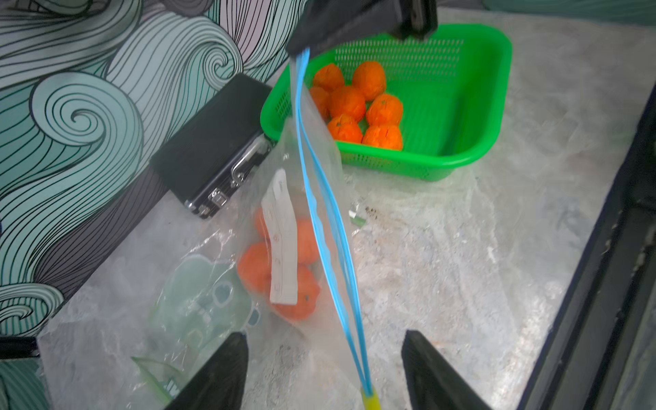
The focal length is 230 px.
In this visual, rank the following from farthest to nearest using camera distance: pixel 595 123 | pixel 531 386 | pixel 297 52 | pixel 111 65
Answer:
pixel 111 65 → pixel 595 123 → pixel 531 386 → pixel 297 52

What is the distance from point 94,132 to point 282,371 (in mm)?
537

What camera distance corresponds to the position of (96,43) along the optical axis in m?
0.40

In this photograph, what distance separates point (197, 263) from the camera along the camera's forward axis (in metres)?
0.45

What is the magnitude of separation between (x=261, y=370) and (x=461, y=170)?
425 millimetres

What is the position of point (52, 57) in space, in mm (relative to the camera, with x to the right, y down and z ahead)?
(-438, -227, 369)

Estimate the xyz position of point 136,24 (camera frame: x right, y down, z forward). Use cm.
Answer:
(-34.3, -31.2, 41.7)

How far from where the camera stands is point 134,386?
1.268ft

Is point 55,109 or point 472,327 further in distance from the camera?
point 55,109

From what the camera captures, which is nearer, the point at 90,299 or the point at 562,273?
the point at 562,273

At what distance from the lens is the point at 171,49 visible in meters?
0.47

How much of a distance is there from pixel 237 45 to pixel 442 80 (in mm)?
472

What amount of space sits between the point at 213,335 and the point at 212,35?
0.57m

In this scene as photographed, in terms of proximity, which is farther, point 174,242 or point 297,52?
point 174,242

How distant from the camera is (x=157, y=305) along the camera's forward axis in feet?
1.43

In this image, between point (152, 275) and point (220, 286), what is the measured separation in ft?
0.57

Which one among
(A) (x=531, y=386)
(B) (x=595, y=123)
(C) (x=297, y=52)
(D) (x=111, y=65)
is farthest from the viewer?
(D) (x=111, y=65)

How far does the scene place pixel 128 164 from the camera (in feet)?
1.66

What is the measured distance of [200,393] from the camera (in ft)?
0.20

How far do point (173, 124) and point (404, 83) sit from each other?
524mm

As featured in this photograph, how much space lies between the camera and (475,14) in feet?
1.67

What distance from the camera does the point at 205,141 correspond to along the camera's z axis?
488 millimetres

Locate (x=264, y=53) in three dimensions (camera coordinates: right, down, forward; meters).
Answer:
(-0.161, -0.386, 0.613)
